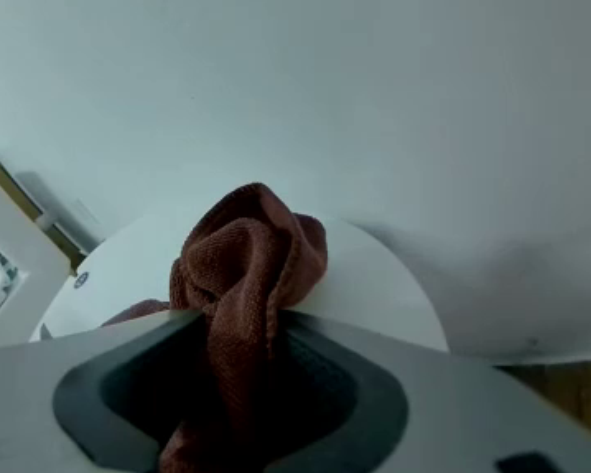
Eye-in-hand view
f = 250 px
(1) Of the spot at pixel [23, 221] and the spot at pixel [190, 137], which is a longer way from the camera?
Solution: The spot at pixel [23, 221].
(2) checking depth order, the spot at pixel [316, 70] or the spot at pixel [290, 172] nearer the camera?
Solution: The spot at pixel [316, 70].
(3) quick check: the spot at pixel [407, 216] or the spot at pixel [244, 366] closer to cam?
Solution: The spot at pixel [244, 366].
(4) What distance is the spot at pixel [412, 109] from the camera at?
Solution: Approximately 13.5 cm.
